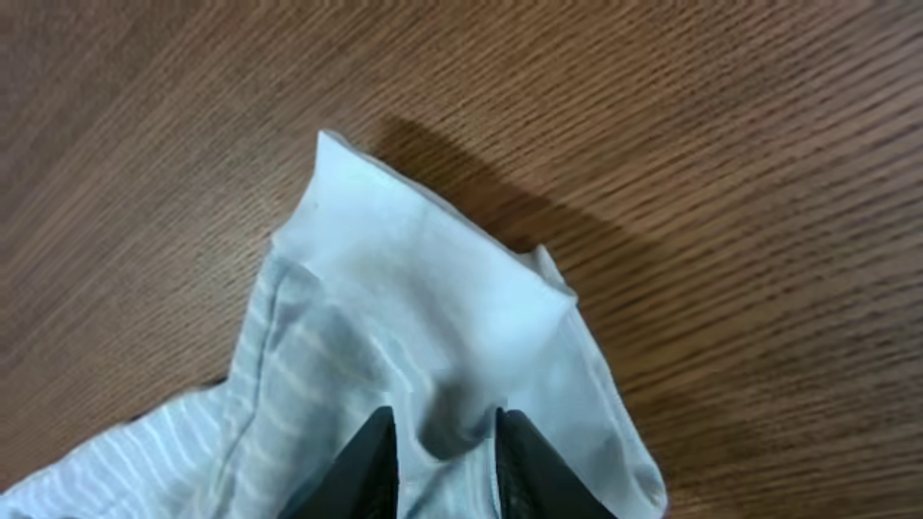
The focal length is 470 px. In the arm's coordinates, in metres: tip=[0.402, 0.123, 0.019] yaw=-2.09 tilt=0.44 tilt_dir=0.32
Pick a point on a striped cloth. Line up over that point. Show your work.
Striped cloth: pixel (408, 319)
Going straight down, the gripper lands at: (491, 380)
Gap right in the picture: about -0.023 m
Gap up in the picture: about 0.014 m
Picture right, in the arm's axes = (cos(yaw), sin(yaw)) = (cos(-2.09), sin(-2.09)) = (-0.496, -0.868)
Picture up, in the arm's axes = (-sin(yaw), cos(yaw)) = (0.868, -0.496)
Move = gap right * picture right + gap up * picture up = -0.023 * (-0.496, -0.868) + 0.014 * (0.868, -0.496) = (0.024, 0.013) m
New position = tip + move = (0.402, 0.123) + (0.024, 0.013) = (0.426, 0.136) m
Distance to move = sqrt(0.024^2 + 0.013^2) = 0.027 m
Lined up before moving (within 0.02 m)? 0.027 >= 0.02, so no
